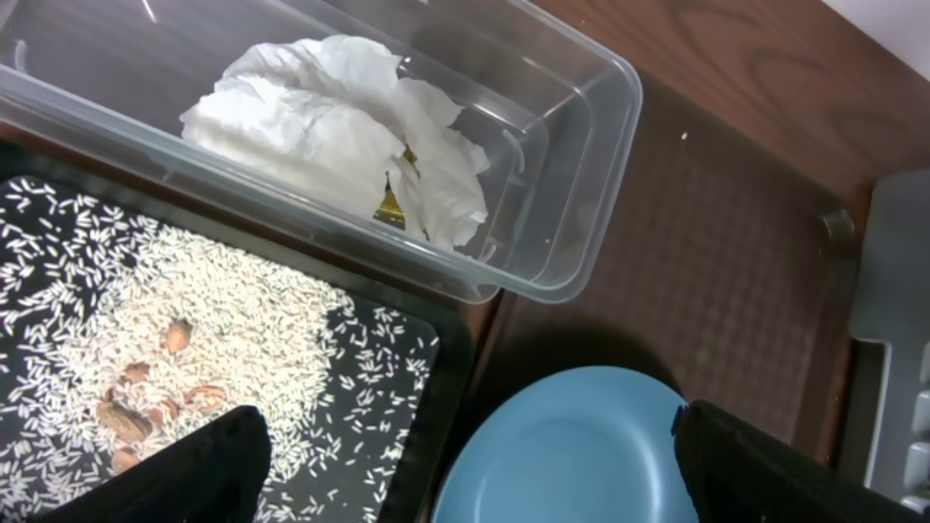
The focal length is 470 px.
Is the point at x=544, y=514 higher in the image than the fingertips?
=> No
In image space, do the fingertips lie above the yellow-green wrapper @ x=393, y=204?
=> No
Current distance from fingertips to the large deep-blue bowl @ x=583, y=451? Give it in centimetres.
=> 25.7 centimeters
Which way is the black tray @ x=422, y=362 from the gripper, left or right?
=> Left
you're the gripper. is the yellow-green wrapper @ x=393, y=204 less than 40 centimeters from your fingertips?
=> Yes
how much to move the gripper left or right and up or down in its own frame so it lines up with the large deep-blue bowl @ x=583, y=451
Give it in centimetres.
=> Right 7.8 centimeters, down 18.4 centimeters
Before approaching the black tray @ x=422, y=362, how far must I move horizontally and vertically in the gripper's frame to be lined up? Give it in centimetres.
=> Left 2.9 centimeters, down 11.4 centimeters
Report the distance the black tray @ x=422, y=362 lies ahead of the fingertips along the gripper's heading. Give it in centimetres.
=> 16.8 centimeters
